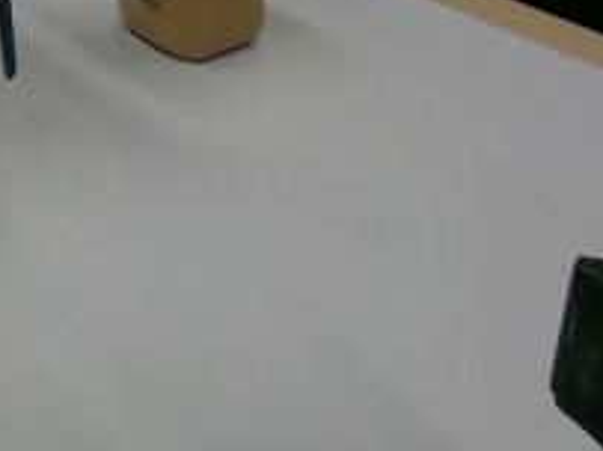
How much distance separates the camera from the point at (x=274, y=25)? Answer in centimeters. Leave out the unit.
38.9

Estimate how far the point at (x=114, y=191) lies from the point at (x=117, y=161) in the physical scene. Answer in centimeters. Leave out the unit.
2.0

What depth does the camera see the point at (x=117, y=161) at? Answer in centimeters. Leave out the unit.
27.0

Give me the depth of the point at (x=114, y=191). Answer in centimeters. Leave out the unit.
25.5

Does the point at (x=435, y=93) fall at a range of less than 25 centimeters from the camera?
nope

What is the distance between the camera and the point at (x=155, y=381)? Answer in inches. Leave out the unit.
7.5

